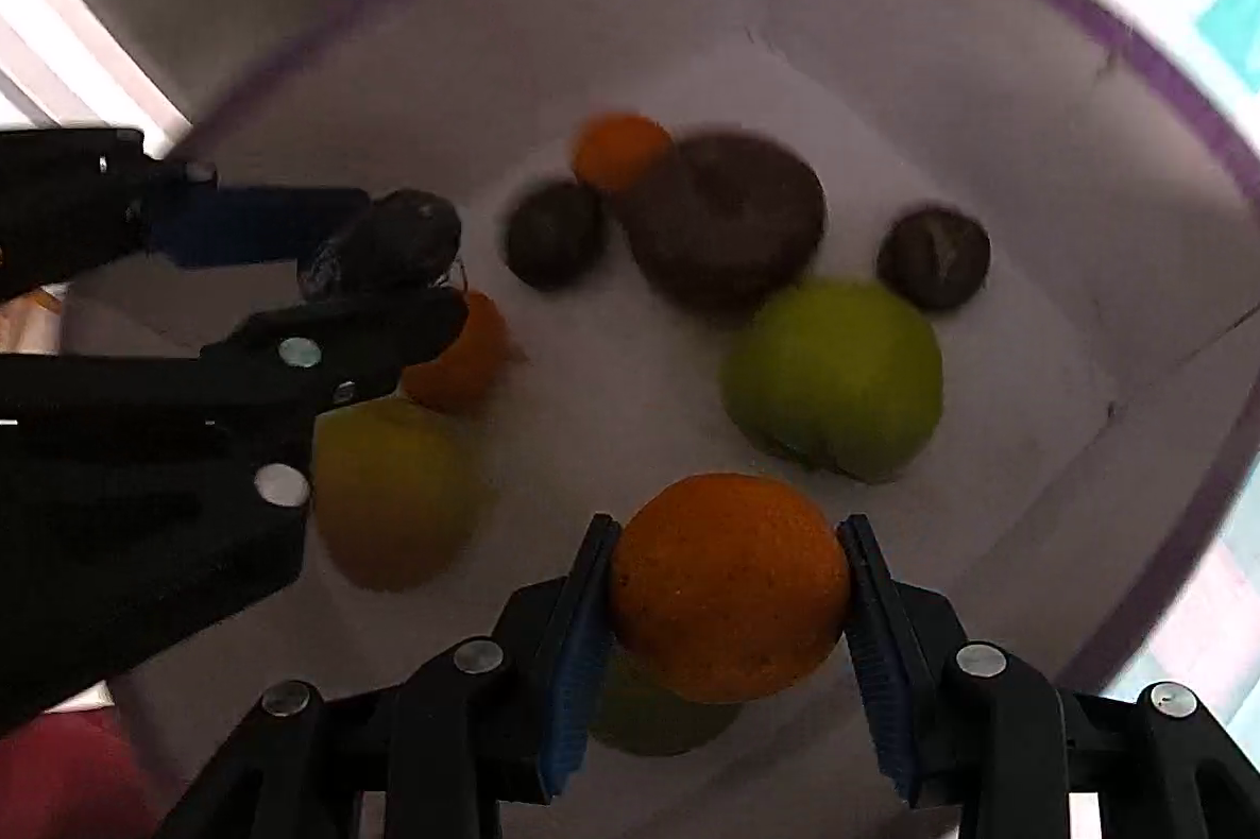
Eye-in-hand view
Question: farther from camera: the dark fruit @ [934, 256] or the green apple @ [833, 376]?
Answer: dark fruit

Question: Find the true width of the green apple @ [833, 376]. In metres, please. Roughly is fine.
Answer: 0.06

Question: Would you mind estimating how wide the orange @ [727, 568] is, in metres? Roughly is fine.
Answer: 0.04

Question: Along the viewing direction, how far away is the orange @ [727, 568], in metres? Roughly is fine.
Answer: 0.09

